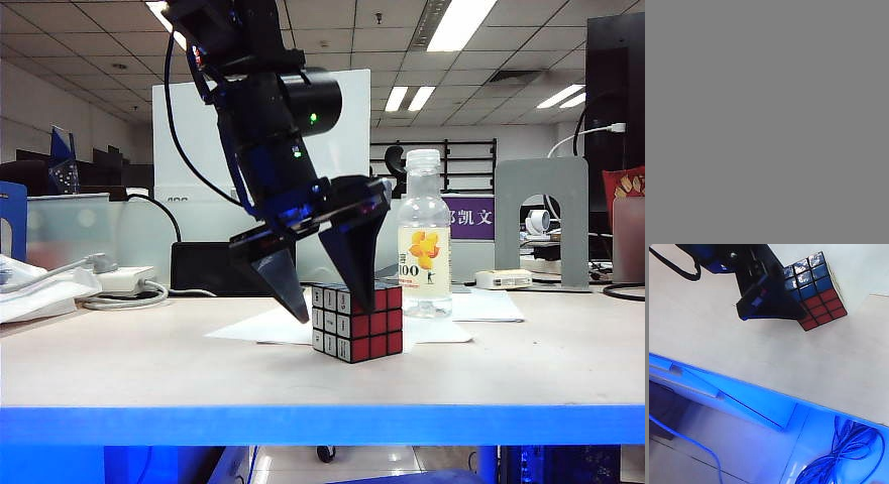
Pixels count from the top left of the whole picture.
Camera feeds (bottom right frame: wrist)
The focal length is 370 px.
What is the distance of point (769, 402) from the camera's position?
1149 millimetres

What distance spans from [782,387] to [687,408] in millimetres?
1103

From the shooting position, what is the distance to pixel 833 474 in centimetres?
112.3

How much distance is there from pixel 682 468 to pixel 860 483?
64.9cm

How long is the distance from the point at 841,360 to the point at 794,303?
0.085 m

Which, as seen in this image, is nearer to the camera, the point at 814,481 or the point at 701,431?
the point at 814,481

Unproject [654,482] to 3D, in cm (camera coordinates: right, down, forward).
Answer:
(-40.3, 42.4, 142.5)

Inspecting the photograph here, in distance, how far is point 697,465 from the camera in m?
1.369

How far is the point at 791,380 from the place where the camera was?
1.451 feet

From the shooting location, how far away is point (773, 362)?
464 millimetres

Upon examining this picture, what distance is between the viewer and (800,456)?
1.206 metres

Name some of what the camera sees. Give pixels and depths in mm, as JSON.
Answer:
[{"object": "cube", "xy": [816, 291], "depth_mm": 403}]

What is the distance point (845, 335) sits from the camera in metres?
0.432

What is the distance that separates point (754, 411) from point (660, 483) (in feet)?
1.770

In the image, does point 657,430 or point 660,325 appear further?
point 657,430

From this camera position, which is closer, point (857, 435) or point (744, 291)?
point (744, 291)

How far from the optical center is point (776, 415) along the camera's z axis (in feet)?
3.946

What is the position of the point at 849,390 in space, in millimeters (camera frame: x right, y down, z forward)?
(88, 29, 402)
